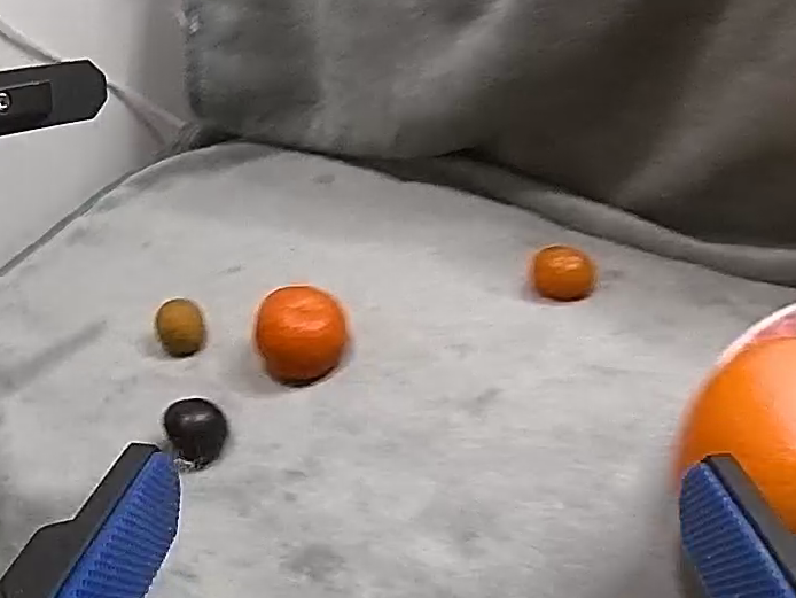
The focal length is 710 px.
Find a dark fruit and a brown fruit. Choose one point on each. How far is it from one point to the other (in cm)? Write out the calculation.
Dark fruit: pixel (197, 429), depth ≈ 26.3 cm
Brown fruit: pixel (179, 326), depth ≈ 31.5 cm
Offset across the image ≈ 4.4 cm
Depth offset = 31.5 - 26.3 = 5.2 cm
Distance = √(offset across the image² + depth offset²) = √(4.4² + 5.2²) = 6.8 cm
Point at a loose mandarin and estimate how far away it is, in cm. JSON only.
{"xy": [303, 333], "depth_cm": 28.9}
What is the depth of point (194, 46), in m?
0.420
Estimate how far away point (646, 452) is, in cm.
24.4
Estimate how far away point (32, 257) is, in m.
0.408
